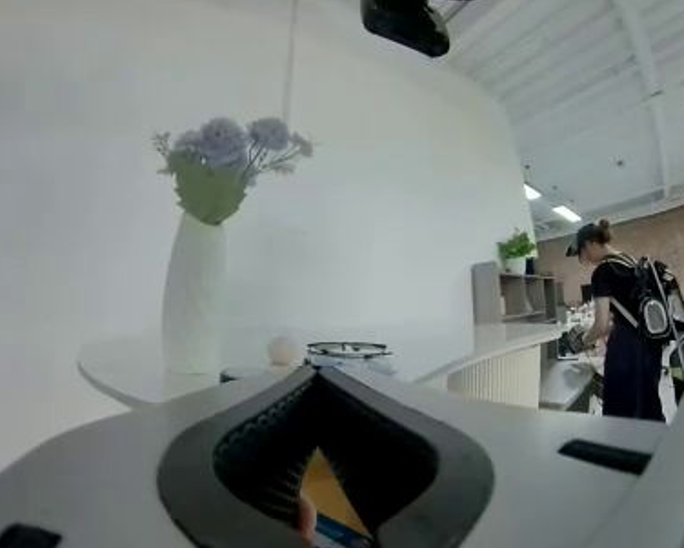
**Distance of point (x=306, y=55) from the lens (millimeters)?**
About 998 millimeters.

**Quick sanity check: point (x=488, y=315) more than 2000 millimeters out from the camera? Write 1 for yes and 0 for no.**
0

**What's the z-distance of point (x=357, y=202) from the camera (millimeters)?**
Maybe 1051 millimeters.

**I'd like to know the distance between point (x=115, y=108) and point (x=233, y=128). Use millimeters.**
Somewhere around 730 millimeters.

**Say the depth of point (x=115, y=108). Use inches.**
Maybe 23.5 inches.

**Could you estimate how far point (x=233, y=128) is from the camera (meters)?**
0.293 meters or so.

